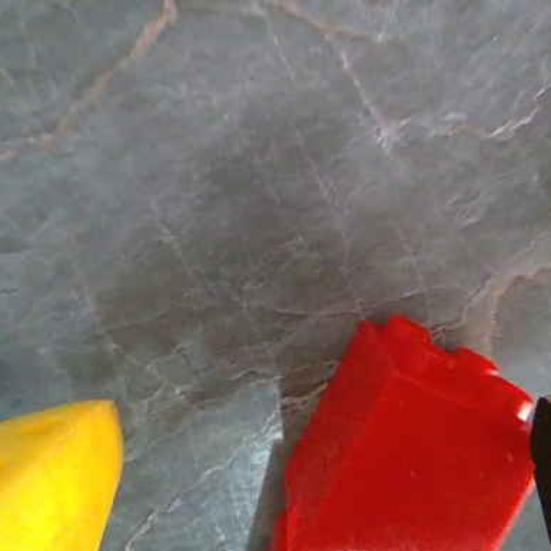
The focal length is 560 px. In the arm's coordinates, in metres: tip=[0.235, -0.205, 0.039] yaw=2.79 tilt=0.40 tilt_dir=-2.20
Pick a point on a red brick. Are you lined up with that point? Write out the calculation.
Red brick: at (412, 454)
Going straight down, the gripper lands at: (305, 368)
Error right in the image ≈ 0.016 m
Error up in the image ≈ -0.006 m
Image right, in the arm's axes = (cos(yaw), sin(yaw)) = (cos(2.79), sin(2.79)) = (-0.939, 0.344)
Image up, in the arm's axes = (-sin(yaw), cos(yaw)) = (-0.344, -0.939)
Move = error right × image right + error up × image up = 0.016 × (-0.939, 0.344) + (-0.006) × (-0.344, -0.939) = (-0.013, 0.011) m
Goal = tip + move = (0.235, -0.205) + (-0.013, 0.011) = (0.222, -0.194) m
Distance to move = √((-0.013)² + 0.011²) = 0.017 m
Lined up (within 0.02 m)? 0.017 < 0.02, so yes
